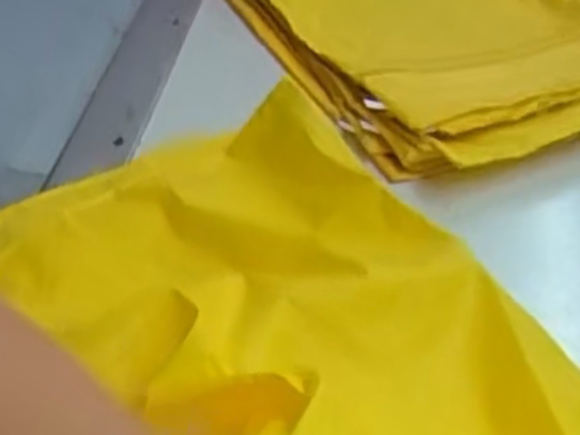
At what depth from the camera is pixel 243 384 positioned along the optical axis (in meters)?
0.42

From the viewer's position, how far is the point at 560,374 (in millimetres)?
511

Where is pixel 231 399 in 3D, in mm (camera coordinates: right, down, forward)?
(-27, 83, 424)

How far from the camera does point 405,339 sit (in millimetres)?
494

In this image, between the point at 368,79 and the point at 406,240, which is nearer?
the point at 406,240

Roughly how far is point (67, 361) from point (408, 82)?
532 mm

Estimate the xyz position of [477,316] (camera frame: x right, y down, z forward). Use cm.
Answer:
(10.5, 5.5, 51.8)

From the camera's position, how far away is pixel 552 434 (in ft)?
1.57

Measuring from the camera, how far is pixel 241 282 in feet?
1.73

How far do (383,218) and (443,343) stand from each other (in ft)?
0.46

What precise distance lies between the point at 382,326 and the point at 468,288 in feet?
0.22

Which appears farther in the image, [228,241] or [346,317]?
[228,241]

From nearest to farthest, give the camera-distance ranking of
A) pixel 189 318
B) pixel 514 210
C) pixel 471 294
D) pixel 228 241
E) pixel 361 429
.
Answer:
pixel 361 429
pixel 189 318
pixel 471 294
pixel 228 241
pixel 514 210

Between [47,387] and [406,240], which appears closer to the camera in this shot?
[47,387]

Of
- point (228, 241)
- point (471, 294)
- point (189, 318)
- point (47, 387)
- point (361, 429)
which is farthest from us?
point (228, 241)

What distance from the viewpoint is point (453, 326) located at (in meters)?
0.51

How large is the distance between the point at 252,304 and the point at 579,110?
369 mm

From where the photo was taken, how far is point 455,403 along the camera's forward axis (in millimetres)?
475

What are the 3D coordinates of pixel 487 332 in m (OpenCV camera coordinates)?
(0.110, 0.064, 0.513)

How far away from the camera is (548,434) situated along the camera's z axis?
0.48 metres

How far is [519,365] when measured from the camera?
1.660 feet

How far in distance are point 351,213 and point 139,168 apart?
6.11 inches

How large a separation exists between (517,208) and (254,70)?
0.959 feet
